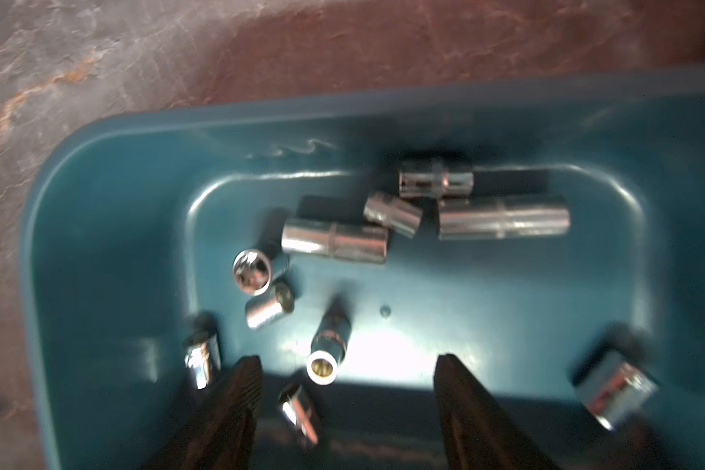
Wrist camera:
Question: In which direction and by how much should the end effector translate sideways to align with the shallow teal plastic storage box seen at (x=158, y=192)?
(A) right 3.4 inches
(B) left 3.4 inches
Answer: B

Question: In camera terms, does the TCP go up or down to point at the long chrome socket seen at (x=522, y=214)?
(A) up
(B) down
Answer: A

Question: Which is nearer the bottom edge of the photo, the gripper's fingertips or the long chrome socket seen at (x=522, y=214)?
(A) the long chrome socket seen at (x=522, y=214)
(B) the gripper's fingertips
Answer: B

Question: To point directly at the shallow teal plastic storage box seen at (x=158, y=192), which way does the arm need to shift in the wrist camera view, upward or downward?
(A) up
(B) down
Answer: A

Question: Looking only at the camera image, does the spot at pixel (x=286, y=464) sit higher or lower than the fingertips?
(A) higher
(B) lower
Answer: B

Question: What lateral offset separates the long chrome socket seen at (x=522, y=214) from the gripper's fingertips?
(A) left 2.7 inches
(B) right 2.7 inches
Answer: B

